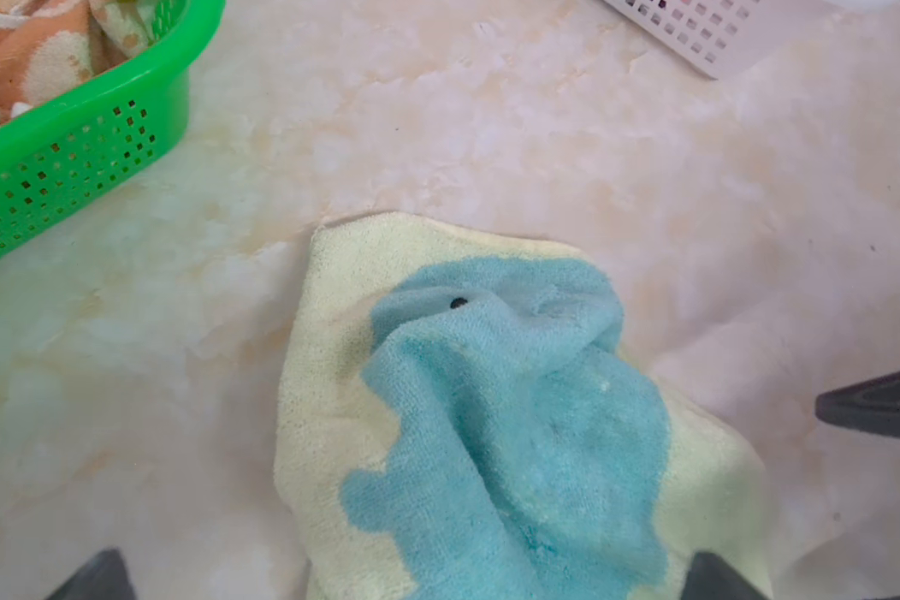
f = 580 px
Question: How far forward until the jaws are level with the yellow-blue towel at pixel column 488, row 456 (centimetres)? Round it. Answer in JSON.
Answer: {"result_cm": 11}

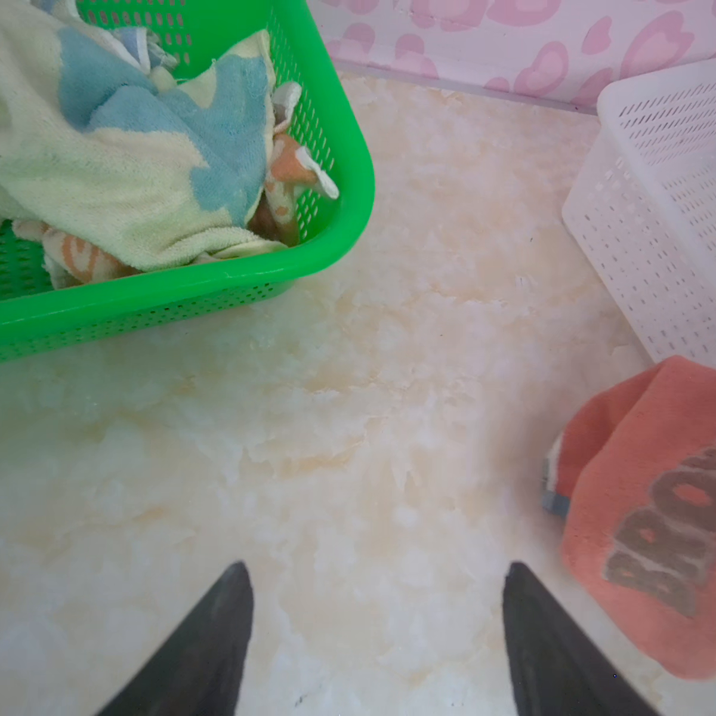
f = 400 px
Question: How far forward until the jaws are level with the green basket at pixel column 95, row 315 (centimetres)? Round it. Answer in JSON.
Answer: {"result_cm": 10}

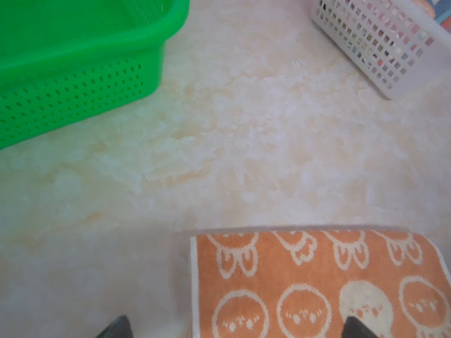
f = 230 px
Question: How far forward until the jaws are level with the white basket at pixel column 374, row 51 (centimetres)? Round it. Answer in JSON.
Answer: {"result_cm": 30}

